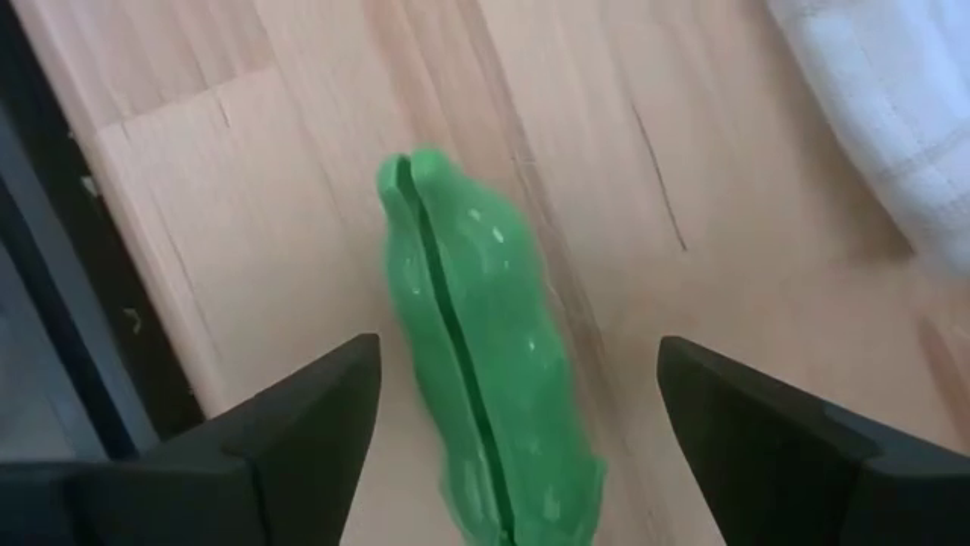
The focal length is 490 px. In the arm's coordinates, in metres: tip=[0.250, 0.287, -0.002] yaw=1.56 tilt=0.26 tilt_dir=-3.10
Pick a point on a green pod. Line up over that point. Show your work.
Green pod: pixel (478, 396)
Spot straight below the gripper: (530, 353)
Gap right in the image: about -0.011 m
Gap up in the image: about -0.001 m
Image right, in the arm's axes = (cos(yaw), sin(yaw)) = (cos(1.56), sin(1.56)) = (0.011, 1.000)
Image up, in the arm's axes = (-sin(yaw), cos(yaw)) = (-1.000, 0.011)
Move = gap right * image right + gap up * image up = -0.011 * (0.011, 1.000) + (-0.001) * (-1.000, 0.011) = (0.001, -0.011) m
New position = tip + move = (0.250, 0.287) + (0.001, -0.011) = (0.251, 0.276) m
Distance to move = sqrt(0.001^2 + (-0.011)^2) = 0.011 m
Lined up already (within 0.02 m)? 0.011 < 0.02, so yes
